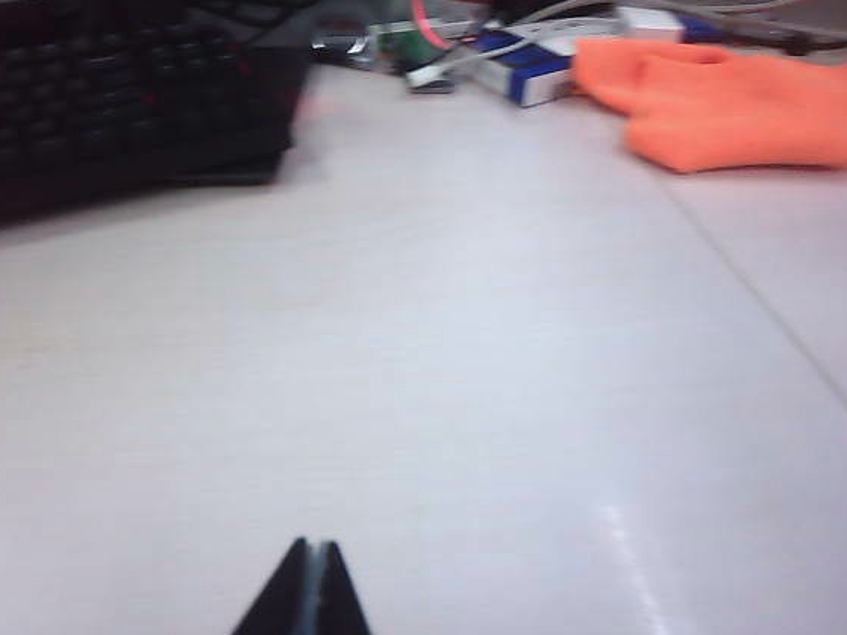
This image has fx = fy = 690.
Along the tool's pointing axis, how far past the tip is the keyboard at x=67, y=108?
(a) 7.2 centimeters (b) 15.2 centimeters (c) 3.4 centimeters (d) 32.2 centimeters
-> d
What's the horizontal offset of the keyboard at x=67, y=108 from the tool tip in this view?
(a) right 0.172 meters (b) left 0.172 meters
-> b
